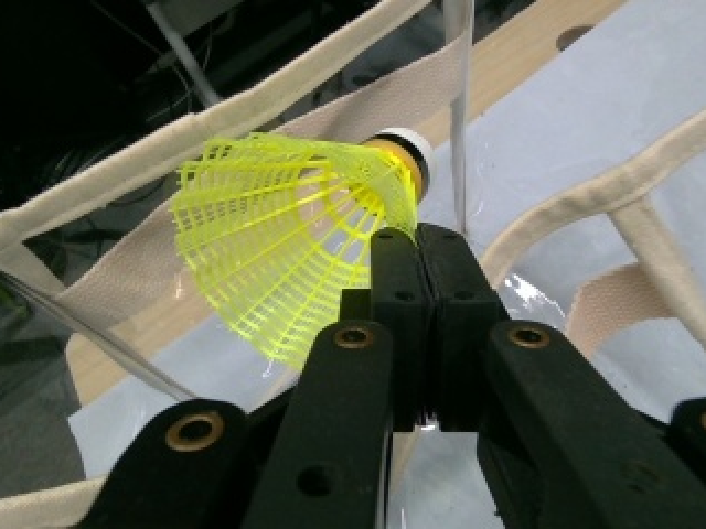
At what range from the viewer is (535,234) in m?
0.137

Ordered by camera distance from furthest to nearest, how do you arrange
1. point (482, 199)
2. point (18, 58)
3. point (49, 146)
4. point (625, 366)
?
point (49, 146) → point (18, 58) → point (482, 199) → point (625, 366)

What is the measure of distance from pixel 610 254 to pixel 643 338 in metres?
0.061

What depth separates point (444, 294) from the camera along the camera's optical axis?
85mm

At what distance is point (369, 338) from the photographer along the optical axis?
0.075 metres

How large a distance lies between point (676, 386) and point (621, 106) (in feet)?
0.744

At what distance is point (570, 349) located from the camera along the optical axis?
0.070 meters

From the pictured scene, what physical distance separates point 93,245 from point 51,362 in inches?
13.66

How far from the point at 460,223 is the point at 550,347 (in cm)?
27.6

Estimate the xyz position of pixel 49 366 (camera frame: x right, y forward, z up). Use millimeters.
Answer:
(-763, 1249, -259)

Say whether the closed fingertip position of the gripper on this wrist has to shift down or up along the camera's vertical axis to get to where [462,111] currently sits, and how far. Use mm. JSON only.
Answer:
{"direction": "up", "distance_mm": 75}

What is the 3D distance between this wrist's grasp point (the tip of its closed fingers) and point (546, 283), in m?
0.225

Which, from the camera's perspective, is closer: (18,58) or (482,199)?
(482,199)

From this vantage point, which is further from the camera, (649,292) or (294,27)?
(294,27)

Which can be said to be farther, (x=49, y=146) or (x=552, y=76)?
(x=49, y=146)

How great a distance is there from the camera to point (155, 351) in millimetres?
369

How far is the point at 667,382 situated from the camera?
0.835 ft

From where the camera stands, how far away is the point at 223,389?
1.081ft

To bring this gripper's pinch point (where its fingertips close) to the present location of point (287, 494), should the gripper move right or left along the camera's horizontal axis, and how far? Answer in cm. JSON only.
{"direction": "left", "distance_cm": 2.3}

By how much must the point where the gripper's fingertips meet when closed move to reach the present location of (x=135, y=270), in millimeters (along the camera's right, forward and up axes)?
(-96, 70, 0)

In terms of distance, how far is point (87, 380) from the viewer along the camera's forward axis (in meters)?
0.380

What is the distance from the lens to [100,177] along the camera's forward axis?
0.145 meters

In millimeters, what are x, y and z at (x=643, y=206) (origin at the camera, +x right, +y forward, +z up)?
(78, 124, 16)

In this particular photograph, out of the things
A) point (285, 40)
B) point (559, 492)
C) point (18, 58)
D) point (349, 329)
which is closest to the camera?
point (559, 492)

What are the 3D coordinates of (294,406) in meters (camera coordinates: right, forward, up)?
(-0.007, 0.061, -0.018)

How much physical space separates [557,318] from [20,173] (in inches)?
71.55

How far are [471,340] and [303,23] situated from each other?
76.34 inches
